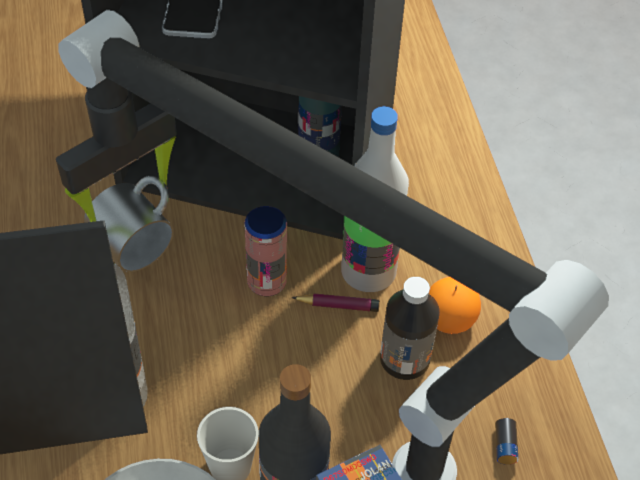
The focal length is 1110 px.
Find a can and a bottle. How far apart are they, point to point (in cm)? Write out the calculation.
Can: pixel (266, 250), depth ≈ 139.6 cm
Bottle: pixel (294, 432), depth ≈ 110.6 cm
Gap in the image plane ≈ 18.4 cm
Depth gap = 139.6 - 110.6 = 29.0 cm
Total distance = √(gap in the image plane² + depth gap²) = √(18.4² + 29.0²) = 34.3 cm
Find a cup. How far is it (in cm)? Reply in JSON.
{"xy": [228, 442], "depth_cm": 133.0}
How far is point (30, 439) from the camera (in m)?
1.231
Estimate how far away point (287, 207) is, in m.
1.561
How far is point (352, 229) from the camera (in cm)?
140.3
